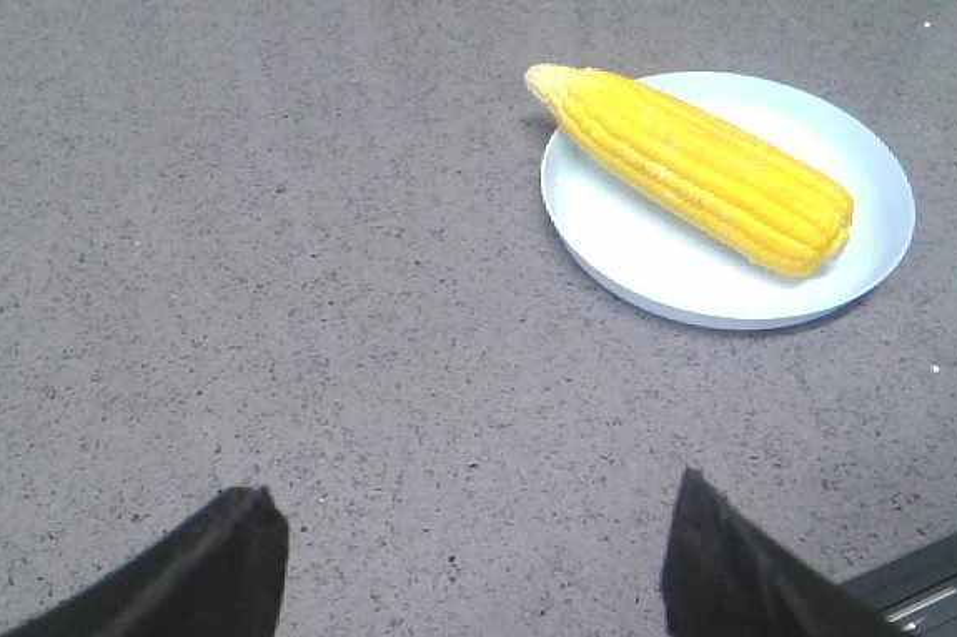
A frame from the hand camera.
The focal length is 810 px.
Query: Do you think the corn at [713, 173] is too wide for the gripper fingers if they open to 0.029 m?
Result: Yes.
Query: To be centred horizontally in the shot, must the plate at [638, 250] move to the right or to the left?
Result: Left.
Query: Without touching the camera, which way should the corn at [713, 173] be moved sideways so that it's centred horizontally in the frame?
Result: Left.
